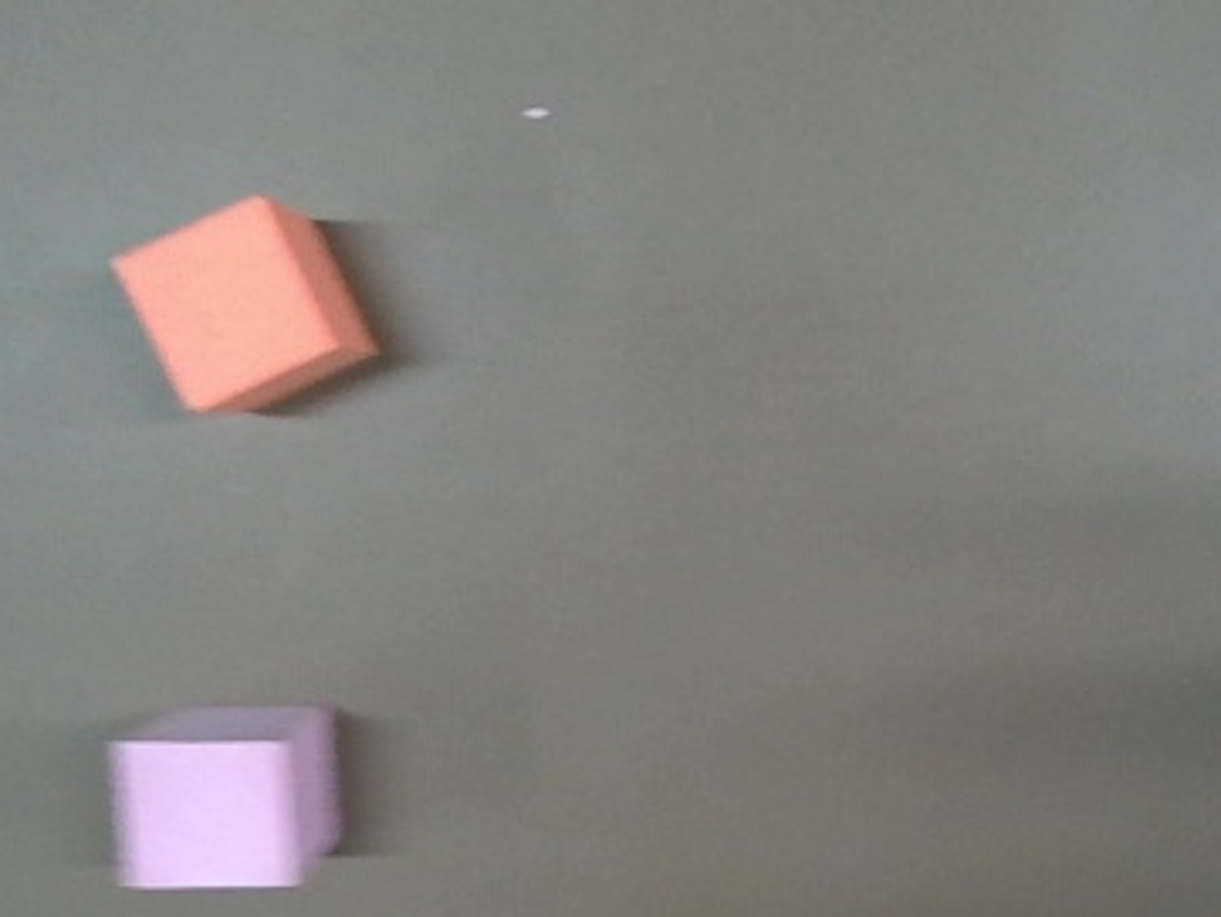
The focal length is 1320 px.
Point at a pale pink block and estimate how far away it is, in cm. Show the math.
Pixel: (221, 786)
Opposite edges: (113, 796), (336, 796)
Apparent span = 336 − 113 = 223 px
True span ≈ 8.6 cm
Depth = focal length × true span / apparent span = 1320 × 8.6 / 223 = 50.9 cm
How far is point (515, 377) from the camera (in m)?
0.548
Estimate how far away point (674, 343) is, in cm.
55.0
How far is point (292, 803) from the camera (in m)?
0.515
